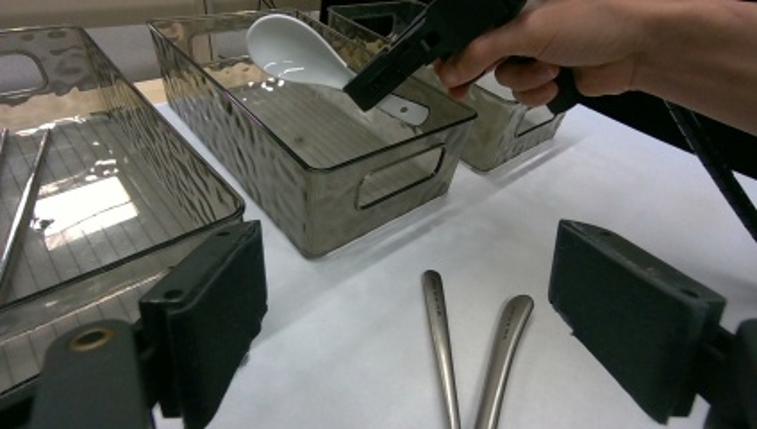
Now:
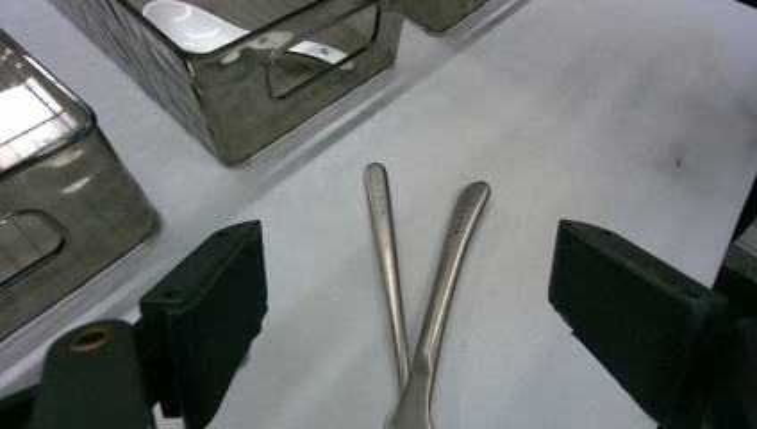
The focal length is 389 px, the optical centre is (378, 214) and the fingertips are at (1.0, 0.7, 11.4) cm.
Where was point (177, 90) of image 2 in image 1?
[285, 193]
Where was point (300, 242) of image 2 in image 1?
[366, 330]
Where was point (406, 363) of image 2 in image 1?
out of view
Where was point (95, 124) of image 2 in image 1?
[243, 210]
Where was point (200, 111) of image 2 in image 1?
[302, 209]
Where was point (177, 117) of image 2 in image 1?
[272, 214]
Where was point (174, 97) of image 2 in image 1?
[277, 199]
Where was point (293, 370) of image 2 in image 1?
out of view
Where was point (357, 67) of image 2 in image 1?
[420, 191]
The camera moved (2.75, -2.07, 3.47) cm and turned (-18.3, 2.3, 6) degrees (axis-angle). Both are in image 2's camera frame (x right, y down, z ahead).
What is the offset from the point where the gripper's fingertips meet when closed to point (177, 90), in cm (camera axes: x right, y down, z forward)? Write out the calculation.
Match in image 1: (285, 193)
Lens distortion: small
Corrected for the turn = (285, 193) rotated by (18.3, -2.3, -6) degrees = (253, 73)
Shift in x = 253 - 177 = 76 px
Pixels from centre = 253 - 378 = -125 px
Depth = (focal length · move right - pixels from centre · move ahead) / shift = (389 · 2.75 - (-125) · 3.47) / 76 = (1069.75 - (-433.75)) / 76 = 1503.5 / 76 = 19.8 cm
Right of the camera ≈ -10.4 cm
Down from the camera ≈ -6.4 cm
From the fingertips = (right, down, depth) - fingertips = (-10.4, -6.4, 19.8) - (1.0, 0.7, 11.4) = (-11.4, -7.1, 8.4) cm
Would closing now pinch that exact spot? no
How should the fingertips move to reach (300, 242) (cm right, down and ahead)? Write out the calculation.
Match in image 1: (366, 330)
Lens distortion: small
Corrected for the turn = (366, 330) rotated by (18.3, -2.3, -6) degrees = (356, 204)
Shift in x = 356 - 300 = 56 px
Pixels from centre = 356 - 378 = -22 px
Depth = (focal length · move right - pixels from centre · move ahead) / shift = (389 · 2.75 - (-22) · 3.47) / 56 = (1069.75 - (-76.34)) / 56 = 1146.09 / 56 = 20.5 cm
Right of the camera = (x - centre x) · depth / focal length = (300 - 378) · 20.5 / 389 = -4.1 cm
Down from the camera = (y - centre y) · depth / focal length = (242 - 214) · 20.5 / 389 = 1.5 cm
From the fingertips = (right, down, depth) - fingertips = (-4.1, 1.5, 20.5) - (1.0, 0.7, 11.4) = (-5.1, 0.8, 9.1) cm
Would closing now pinch that exact spot? no
